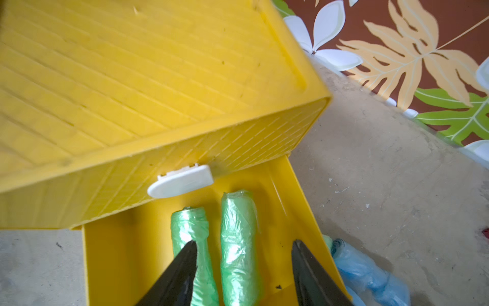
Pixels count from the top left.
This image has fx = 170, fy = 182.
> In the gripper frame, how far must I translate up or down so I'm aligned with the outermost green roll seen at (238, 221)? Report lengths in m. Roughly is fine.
0.05 meters down
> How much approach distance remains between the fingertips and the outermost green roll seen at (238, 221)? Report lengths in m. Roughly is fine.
0.06 meters
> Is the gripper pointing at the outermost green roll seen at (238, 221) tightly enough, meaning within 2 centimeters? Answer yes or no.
no
